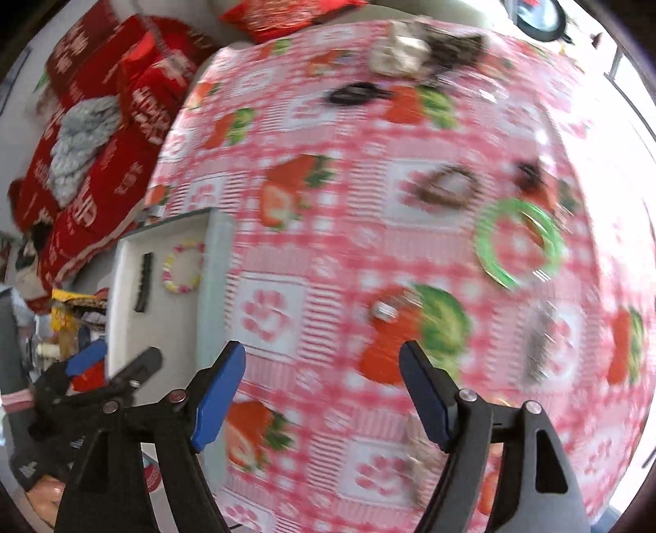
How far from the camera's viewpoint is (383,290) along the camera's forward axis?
192 millimetres

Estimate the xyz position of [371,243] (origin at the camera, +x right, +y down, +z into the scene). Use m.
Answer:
(0.041, -0.030, 0.202)

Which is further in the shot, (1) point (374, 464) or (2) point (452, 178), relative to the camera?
(2) point (452, 178)

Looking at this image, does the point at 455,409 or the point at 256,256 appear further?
the point at 256,256

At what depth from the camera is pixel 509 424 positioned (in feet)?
0.182

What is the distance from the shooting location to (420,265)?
0.186 m

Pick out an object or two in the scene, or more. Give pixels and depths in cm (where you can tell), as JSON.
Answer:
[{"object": "brown ring", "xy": [446, 187]}, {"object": "tray wall", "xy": [213, 287], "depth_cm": 22.0}, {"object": "green ring", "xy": [518, 245]}]

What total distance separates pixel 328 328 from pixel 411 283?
0.244 ft

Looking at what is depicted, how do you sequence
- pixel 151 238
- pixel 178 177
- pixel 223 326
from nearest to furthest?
pixel 223 326
pixel 151 238
pixel 178 177

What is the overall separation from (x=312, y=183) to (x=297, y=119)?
0.107 meters

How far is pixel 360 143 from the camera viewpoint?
0.226m

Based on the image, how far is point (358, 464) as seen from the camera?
0.549 feet

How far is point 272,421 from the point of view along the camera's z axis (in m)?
0.197

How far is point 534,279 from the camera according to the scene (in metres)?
0.152

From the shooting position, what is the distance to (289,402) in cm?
19.6

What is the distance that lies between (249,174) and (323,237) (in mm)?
127

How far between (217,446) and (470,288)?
0.270 meters

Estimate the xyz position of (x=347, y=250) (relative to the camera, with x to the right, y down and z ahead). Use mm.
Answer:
(21, -24, 207)
